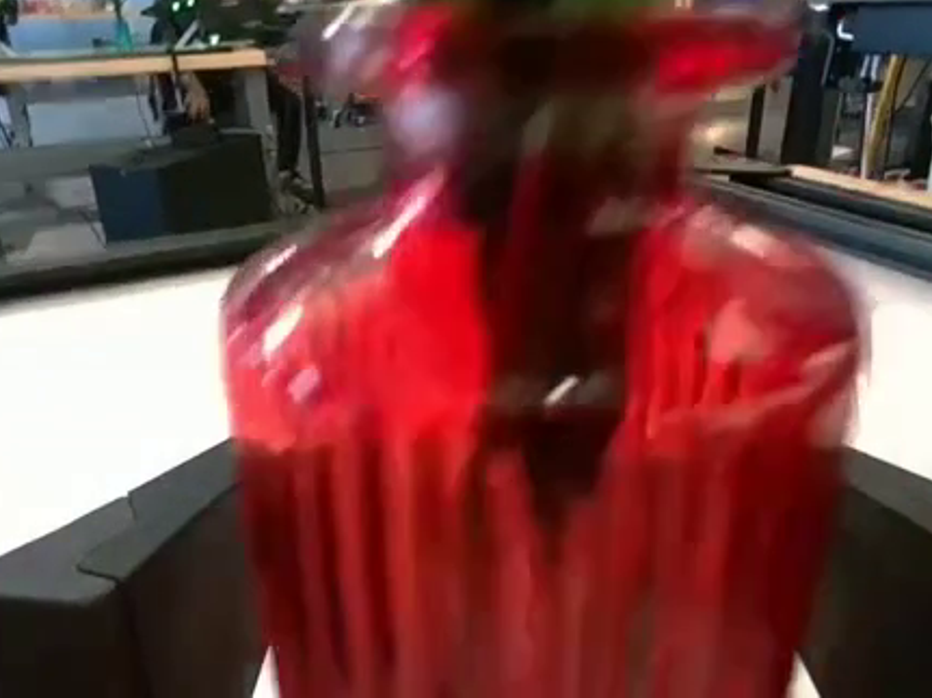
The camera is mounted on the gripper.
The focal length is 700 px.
Query: How far off are the gripper fingertips from the red vase @ (x=543, y=374) (centimetres)?
Result: 4.7 cm.
